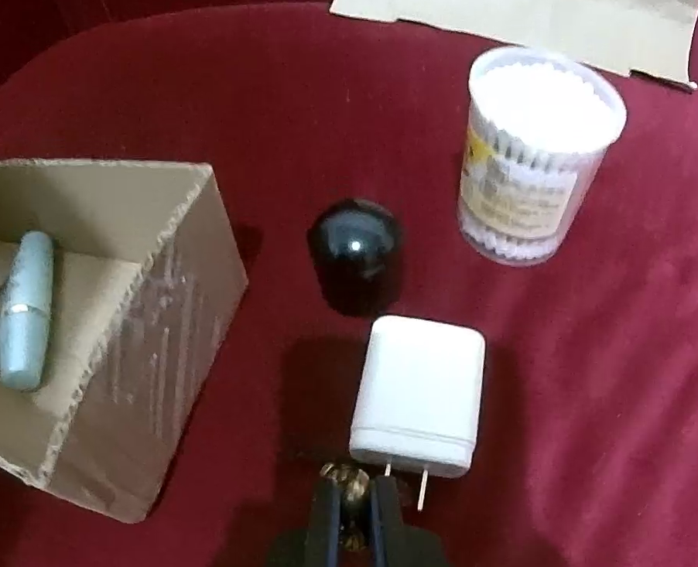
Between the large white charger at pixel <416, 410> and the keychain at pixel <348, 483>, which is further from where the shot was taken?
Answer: The large white charger.
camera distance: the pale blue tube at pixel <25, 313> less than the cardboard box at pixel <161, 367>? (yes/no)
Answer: No.
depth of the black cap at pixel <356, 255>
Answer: 175 mm.
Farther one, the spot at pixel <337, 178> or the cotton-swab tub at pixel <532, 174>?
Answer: The spot at pixel <337, 178>.
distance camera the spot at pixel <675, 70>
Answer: 306 mm.
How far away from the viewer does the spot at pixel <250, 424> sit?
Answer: 175 mm.
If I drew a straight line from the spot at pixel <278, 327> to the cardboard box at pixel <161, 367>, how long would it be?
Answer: 61 mm.
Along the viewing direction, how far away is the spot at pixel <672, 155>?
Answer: 251 mm.
